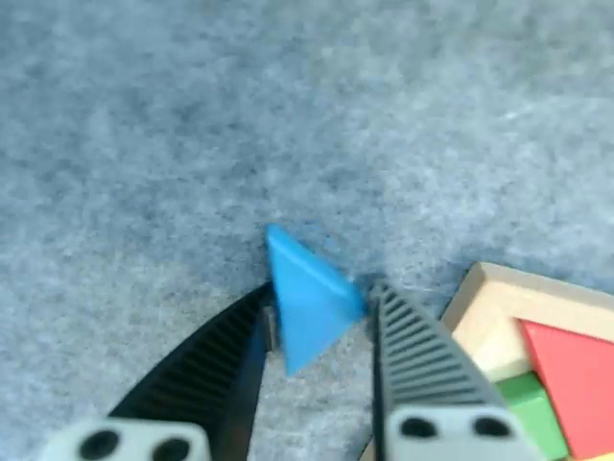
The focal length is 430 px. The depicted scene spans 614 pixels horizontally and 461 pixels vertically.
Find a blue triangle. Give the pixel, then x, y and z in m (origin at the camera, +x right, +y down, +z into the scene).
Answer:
(305, 296), at (-0.001, 0.018, 0.120)

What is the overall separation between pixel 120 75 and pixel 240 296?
6.8 cm

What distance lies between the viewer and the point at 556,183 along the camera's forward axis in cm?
10.9

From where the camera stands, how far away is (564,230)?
0.115 meters

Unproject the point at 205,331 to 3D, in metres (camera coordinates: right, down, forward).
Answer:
(-0.024, 0.024, 0.102)

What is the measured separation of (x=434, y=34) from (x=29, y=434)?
203 mm

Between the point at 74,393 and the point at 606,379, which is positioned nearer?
the point at 606,379

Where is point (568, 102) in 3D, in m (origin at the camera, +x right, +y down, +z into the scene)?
(0.060, -0.030, 0.100)

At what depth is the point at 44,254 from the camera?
0.130 m

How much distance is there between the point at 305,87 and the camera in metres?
0.102

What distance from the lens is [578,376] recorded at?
0.125m

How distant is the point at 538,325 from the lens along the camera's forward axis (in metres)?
0.119

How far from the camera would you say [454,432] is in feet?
0.239

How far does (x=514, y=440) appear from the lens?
0.236 feet

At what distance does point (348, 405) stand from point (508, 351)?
0.054 meters
